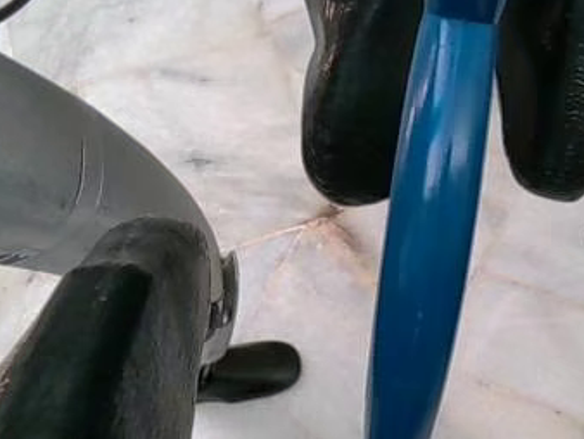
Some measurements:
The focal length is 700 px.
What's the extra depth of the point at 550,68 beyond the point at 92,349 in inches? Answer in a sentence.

The gap is 1.3 in.

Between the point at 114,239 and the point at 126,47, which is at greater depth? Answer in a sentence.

I think the point at 126,47.

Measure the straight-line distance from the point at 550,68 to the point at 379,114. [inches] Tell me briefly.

About 1.0 in apart.

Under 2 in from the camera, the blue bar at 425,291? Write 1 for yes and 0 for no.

0

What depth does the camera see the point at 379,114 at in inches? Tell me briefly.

Maybe 4.0 in.

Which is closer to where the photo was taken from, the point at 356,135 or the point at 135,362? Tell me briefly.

the point at 135,362

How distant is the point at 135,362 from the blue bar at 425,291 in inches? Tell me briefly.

About 1.3 in.

